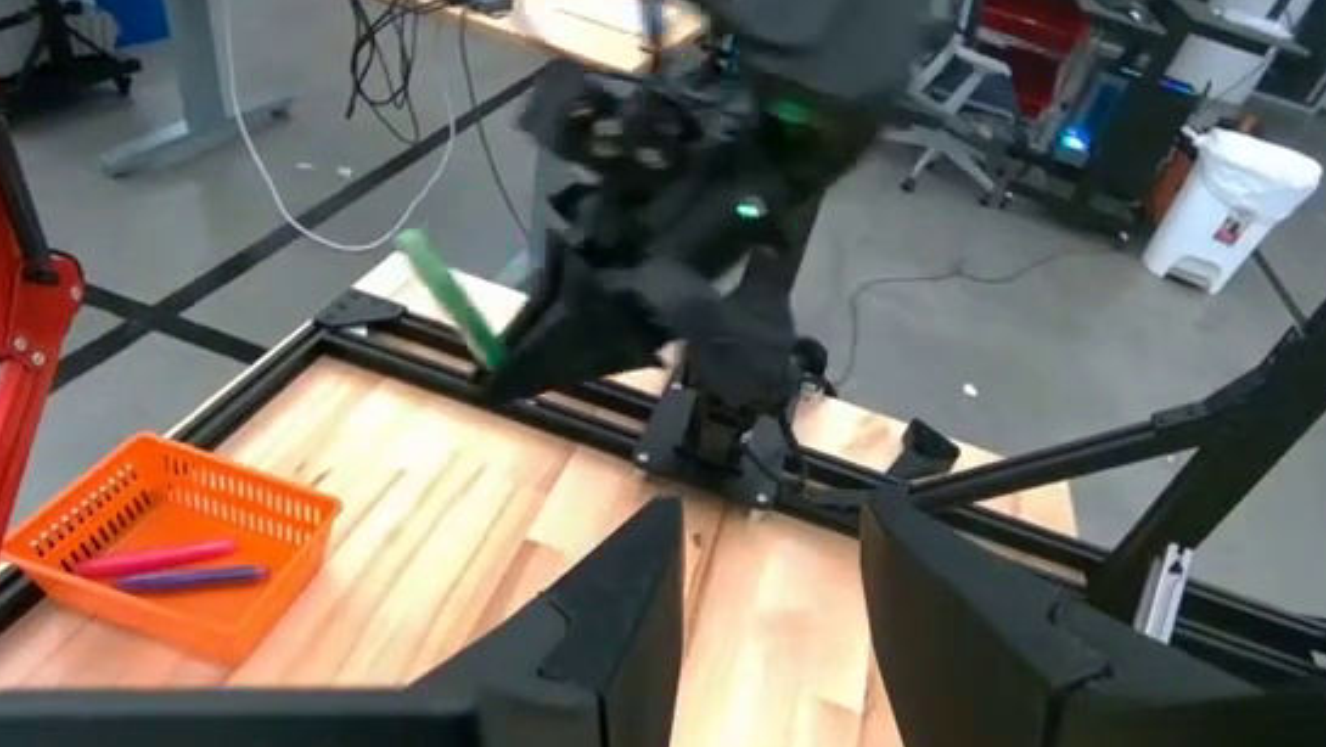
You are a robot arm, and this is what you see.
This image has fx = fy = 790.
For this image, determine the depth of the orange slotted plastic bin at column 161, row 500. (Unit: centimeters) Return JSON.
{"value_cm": 55.5}
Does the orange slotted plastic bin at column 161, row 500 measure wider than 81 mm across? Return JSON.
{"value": true}
